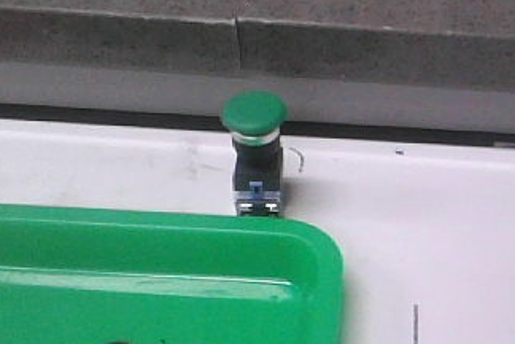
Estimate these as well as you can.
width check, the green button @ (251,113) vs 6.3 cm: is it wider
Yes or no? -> No.
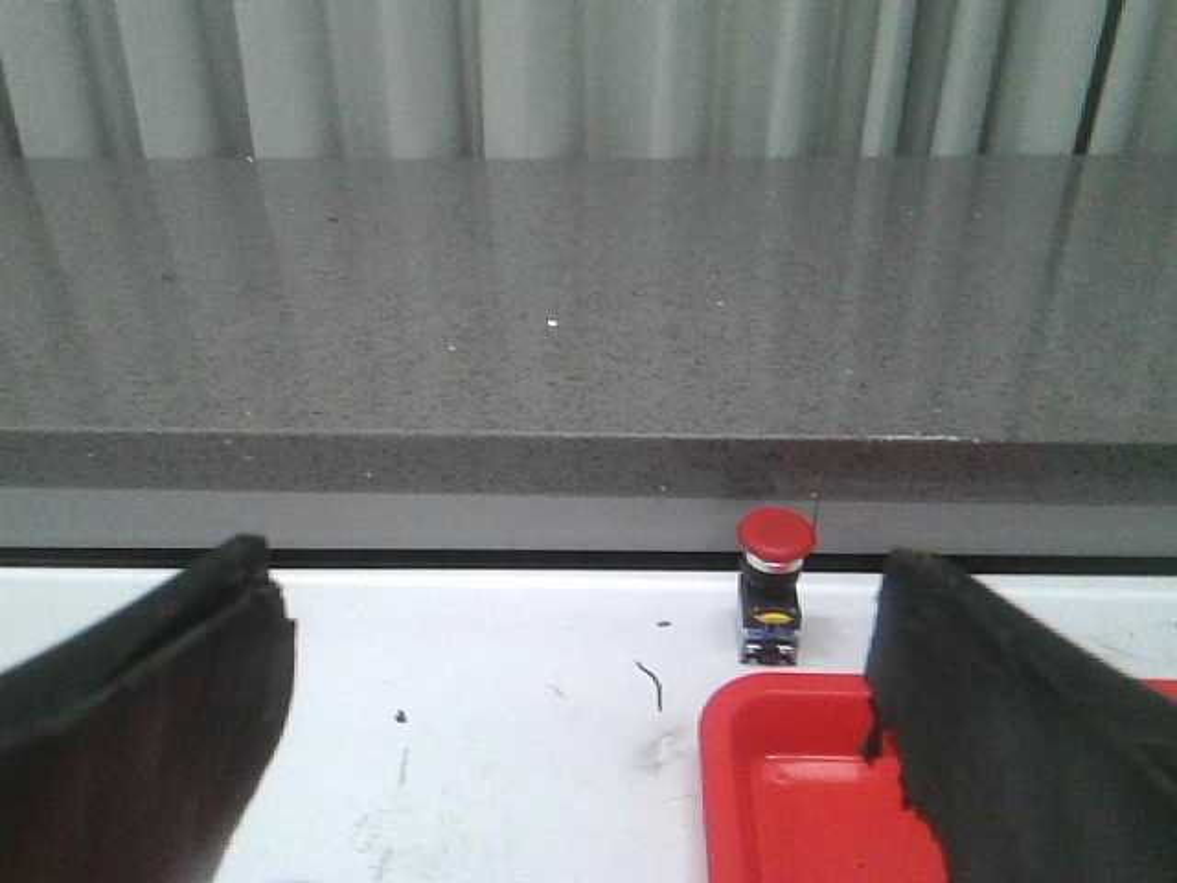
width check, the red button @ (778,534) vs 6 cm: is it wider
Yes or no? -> No.
